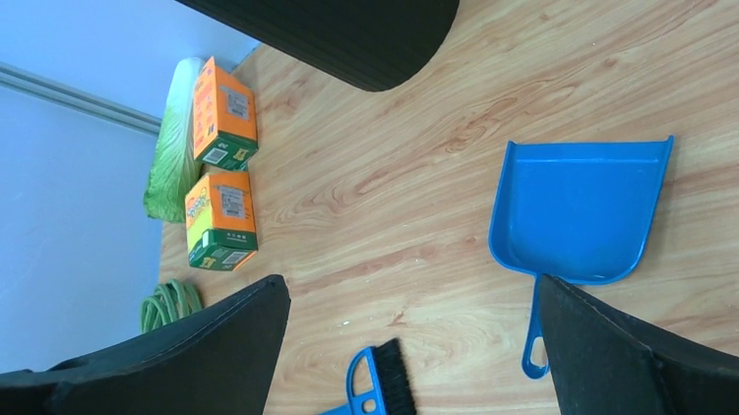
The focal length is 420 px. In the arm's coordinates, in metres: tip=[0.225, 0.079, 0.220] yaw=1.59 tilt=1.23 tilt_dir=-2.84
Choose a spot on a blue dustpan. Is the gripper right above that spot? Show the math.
Blue dustpan: at (578, 192)
Where the gripper would land: (585, 315)
Offset right in the picture ≈ 0.006 m
Offset up in the picture ≈ 0.093 m
Picture right, in the arm's axes = (cos(yaw), sin(yaw)) = (cos(1.59), sin(1.59)) = (-0.019, 1.000)
Picture up, in the arm's axes = (-sin(yaw), cos(yaw)) = (-1.000, -0.019)
Move = offset right * picture right + offset up * picture up = 0.006 * (-0.019, 1.000) + 0.093 * (-1.000, -0.019) = (-0.093, 0.004) m
Goal = tip + move = (0.225, 0.079) + (-0.093, 0.004) = (0.132, 0.083) m
Length of the move = sqrt((-0.093)^2 + 0.004^2) = 0.093 m
Lined up (within 0.02 m)? 0.093 >= 0.02, so no
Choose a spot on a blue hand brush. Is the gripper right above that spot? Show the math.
Blue hand brush: at (395, 410)
Where the gripper would land: (585, 315)
Offset right in the picture ≈ -0.181 m
Offset up in the picture ≈ -0.082 m
Picture right, in the arm's axes = (cos(yaw), sin(yaw)) = (cos(1.59), sin(1.59)) = (-0.019, 1.000)
Picture up, in the arm's axes = (-sin(yaw), cos(yaw)) = (-1.000, -0.019)
Move = offset right * picture right + offset up * picture up = -0.181 * (-0.019, 1.000) + (-0.082) * (-1.000, -0.019) = (0.085, -0.179) m
Goal = tip + move = (0.225, 0.079) + (0.085, -0.179) = (0.310, -0.100) m
Length of the move = sqrt(0.085^2 + (-0.179)^2) = 0.198 m
Lined up (within 0.02 m)? 0.198 >= 0.02, so no
